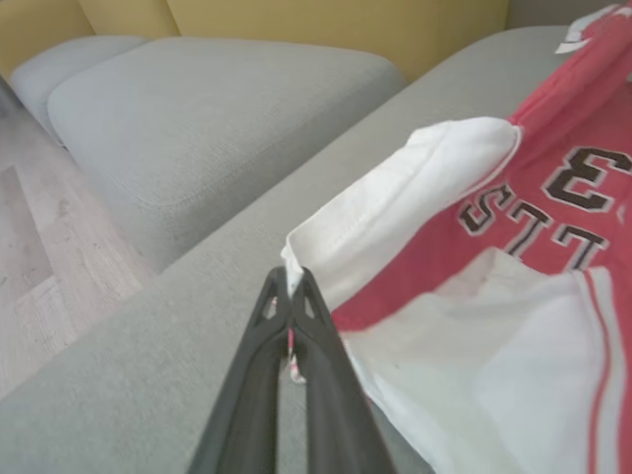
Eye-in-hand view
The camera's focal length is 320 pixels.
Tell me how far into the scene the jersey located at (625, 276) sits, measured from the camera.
7.0 in
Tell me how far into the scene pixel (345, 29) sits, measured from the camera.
28.7 in
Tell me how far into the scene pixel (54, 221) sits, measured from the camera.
42.5 in
